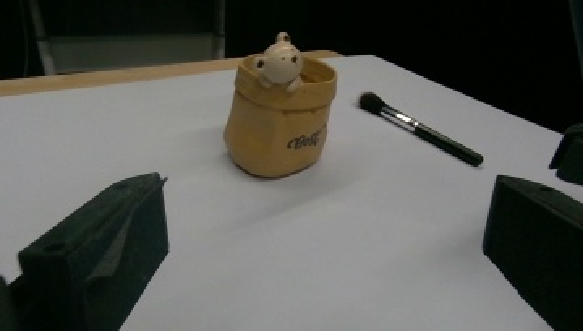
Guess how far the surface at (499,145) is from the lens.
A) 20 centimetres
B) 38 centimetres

B) 38 centimetres

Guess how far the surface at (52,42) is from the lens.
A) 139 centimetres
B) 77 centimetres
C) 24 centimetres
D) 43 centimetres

A) 139 centimetres

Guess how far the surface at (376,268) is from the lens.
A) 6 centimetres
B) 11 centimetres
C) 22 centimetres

C) 22 centimetres

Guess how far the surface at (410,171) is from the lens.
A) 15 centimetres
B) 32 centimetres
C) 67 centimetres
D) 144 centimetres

B) 32 centimetres

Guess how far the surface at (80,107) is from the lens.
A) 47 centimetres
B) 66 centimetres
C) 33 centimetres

C) 33 centimetres

